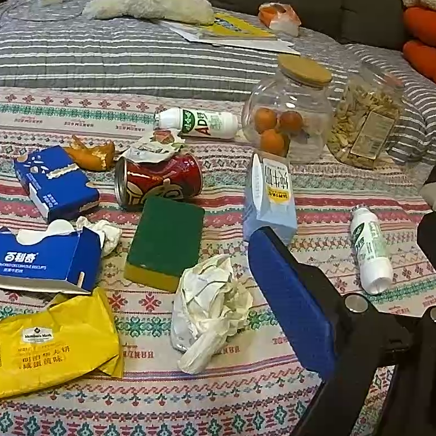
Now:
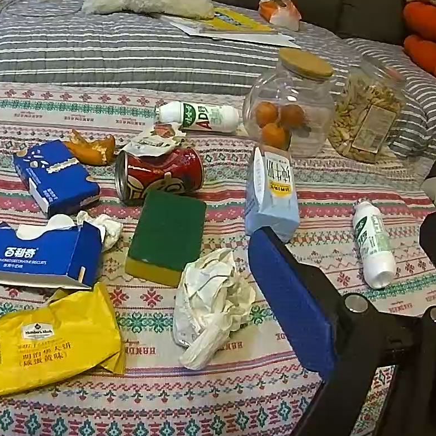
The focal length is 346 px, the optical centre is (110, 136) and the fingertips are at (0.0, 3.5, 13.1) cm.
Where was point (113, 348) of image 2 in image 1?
[112, 352]
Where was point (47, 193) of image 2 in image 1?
[47, 199]
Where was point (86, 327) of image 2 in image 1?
[85, 331]
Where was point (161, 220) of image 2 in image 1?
[160, 226]
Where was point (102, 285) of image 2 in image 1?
[100, 290]
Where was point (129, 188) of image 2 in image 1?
[128, 194]
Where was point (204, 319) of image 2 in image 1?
[201, 324]
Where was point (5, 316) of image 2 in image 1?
[5, 319]
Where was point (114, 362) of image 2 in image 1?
[113, 366]
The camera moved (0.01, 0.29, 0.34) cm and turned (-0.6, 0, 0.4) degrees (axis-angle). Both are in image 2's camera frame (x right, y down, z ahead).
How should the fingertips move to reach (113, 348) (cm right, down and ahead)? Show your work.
Match in image 1: (112, 352)
Lens distortion: too large to triangulate
Depth ≈ 21.2 cm
Right of the camera ≈ 0.2 cm
Down from the camera ≈ 15.1 cm
Offset = (right, down, depth) - fingertips = (0.2, 15.1, 21.2) - (0.0, 3.5, 13.1) = (0.2, 11.6, 8.1) cm
Between the fingers? no
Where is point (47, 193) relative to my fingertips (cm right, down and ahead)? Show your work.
Match in image 1: (47, 199)
Lens distortion: small
Corrected for the turn = (47, 199) rotated by (0.6, 0, -0.4) degrees = (48, 196)
Parallax in y = 196 - 193 = 3 px, too small to triangulate
Depth ≈ 32.7 cm
Right of the camera ≈ -6.1 cm
Down from the camera ≈ 5.5 cm
Offset = (right, down, depth) - fingertips = (-6.1, 5.5, 32.7) - (0.0, 3.5, 13.1) = (-6.1, 2.0, 19.6) cm
Between the fingers? no
